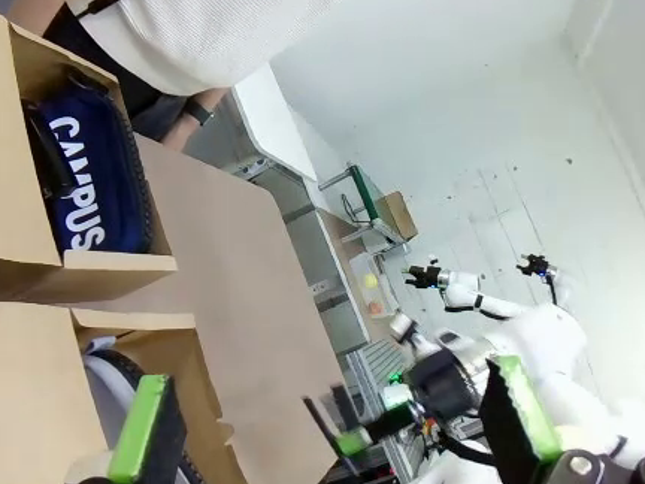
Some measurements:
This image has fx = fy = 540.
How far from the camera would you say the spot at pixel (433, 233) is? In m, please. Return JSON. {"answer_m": 3.635}
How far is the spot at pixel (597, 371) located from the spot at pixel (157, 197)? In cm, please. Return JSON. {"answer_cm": 337.9}
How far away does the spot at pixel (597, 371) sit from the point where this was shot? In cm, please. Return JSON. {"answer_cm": 323.2}
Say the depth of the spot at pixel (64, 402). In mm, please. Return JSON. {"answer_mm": 324}
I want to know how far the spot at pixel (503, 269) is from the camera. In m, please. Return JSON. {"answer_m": 3.480}
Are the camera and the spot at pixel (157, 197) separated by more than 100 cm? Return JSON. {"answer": false}
